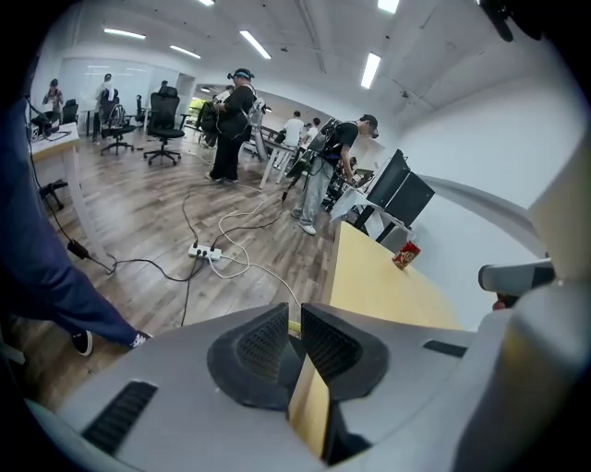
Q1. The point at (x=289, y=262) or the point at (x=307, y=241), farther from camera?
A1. The point at (x=307, y=241)

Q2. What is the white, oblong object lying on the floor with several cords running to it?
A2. It is a power strip.

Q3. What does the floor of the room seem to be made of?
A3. It seems to be made of wood or wood-look planks.

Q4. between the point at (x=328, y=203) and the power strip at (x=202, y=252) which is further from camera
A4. The point at (x=328, y=203)

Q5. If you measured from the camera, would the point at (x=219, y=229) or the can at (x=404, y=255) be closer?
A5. The can at (x=404, y=255)

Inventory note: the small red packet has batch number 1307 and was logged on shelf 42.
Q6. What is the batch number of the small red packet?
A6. The batch number of the small red packet is 1307.

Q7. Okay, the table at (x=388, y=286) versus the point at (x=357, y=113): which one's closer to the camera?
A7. The table at (x=388, y=286)

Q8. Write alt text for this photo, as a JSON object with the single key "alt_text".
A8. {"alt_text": "Fisheye view past a gripper's dark jaws into a bright office-like room where several people stand among desks, chairs and cables."}

